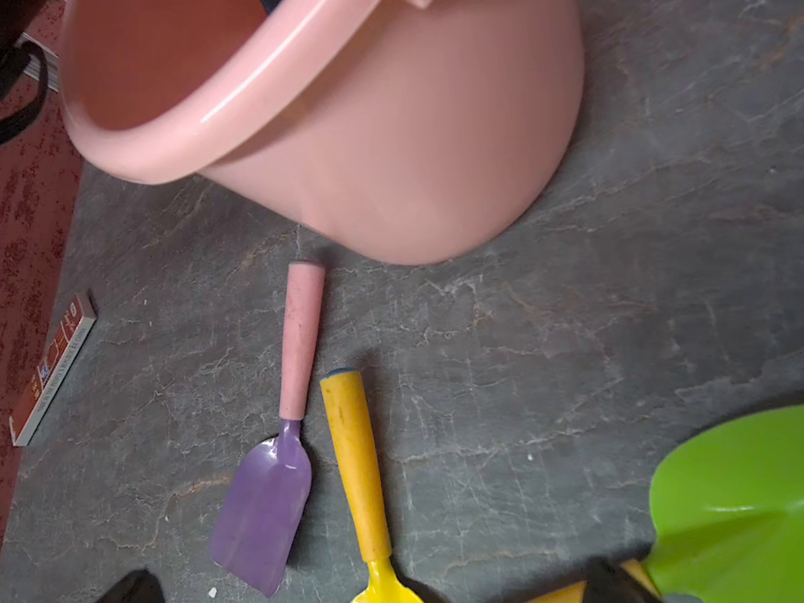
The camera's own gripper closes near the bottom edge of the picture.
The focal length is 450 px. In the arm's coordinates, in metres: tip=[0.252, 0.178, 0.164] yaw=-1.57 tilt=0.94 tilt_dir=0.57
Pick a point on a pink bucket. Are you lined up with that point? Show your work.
Pink bucket: at (383, 108)
Going straight down, the gripper lands at: (562, 535)
Error right in the image ≈ -0.008 m
Error up in the image ≈ 0.131 m
Image right, in the arm's axes = (cos(yaw), sin(yaw)) = (cos(-1.57), sin(-1.57)) = (0.001, -1.000)
Image up, in the arm's axes = (-sin(yaw), cos(yaw)) = (1.000, 0.001)
Move = error right * image right + error up * image up = -0.008 * (0.001, -1.000) + 0.131 * (1.000, 0.001) = (0.131, 0.008) m
Goal = tip + move = (0.252, 0.178) + (0.131, 0.008) = (0.383, 0.186) m
Distance to move = sqrt(0.131^2 + 0.008^2) = 0.131 m
Lined up (within 0.02 m)? 0.131 >= 0.02, so no
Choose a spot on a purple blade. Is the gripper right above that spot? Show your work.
Purple blade: at (252, 535)
Going straight down, the gripper lands at: (562, 535)
Error right in the image ≈ -0.197 m
Error up in the image ≈ -0.012 m
Image right, in the arm's axes = (cos(yaw), sin(yaw)) = (cos(-1.57), sin(-1.57)) = (0.001, -1.000)
Image up, in the arm's axes = (-sin(yaw), cos(yaw)) = (1.000, 0.001)
Move = error right * image right + error up * image up = -0.197 * (0.001, -1.000) + (-0.012) * (1.000, 0.001) = (-0.012, 0.197) m
Goal = tip + move = (0.252, 0.178) + (-0.012, 0.197) = (0.240, 0.375) m
Distance to move = sqrt((-0.012)^2 + 0.197^2) = 0.197 m
Lined up (within 0.02 m)? 0.197 >= 0.02, so no
